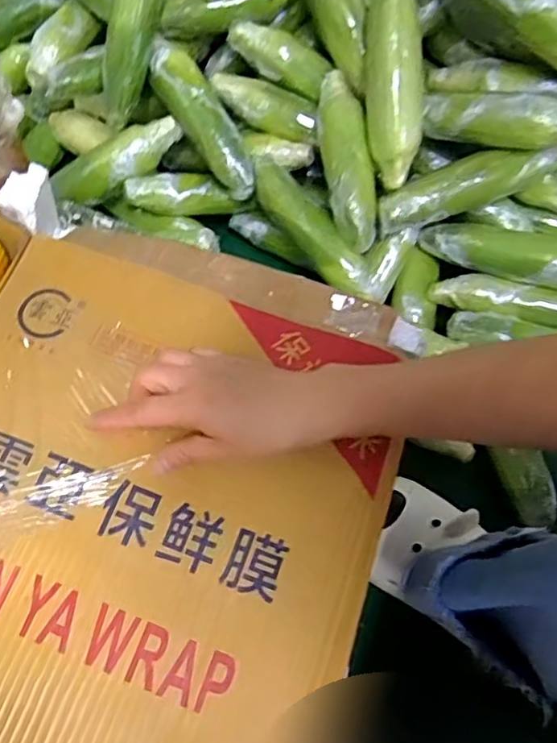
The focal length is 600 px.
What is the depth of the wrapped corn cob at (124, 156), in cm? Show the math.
Edges: (57, 199), (178, 125)
Real size ≈ 17.9 cm
Size in pixels = √((178 - 57)² + (199 - 125)²) = 142 px
Depth = focal length · real size / size in pixels = 600 · 17.9 / 142 = 75.6 cm
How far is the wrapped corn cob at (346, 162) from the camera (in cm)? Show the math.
Edges: (330, 71), (363, 253)
Real size ≈ 21.6 cm
Size in pixels = √((363 - 330)² + (253 - 71)²) = 185 px
Depth = focal length · real size / size in pixels = 600 · 21.6 / 185 = 70.1 cm
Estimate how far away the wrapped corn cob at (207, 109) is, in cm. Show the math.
Edges: (154, 43), (254, 188)
Real size ≈ 22.0 cm
Size in pixels = √((254 - 154)² + (188 - 43)²) = 176 px
Depth = focal length · real size / size in pixels = 600 · 22.0 / 176 = 75.0 cm
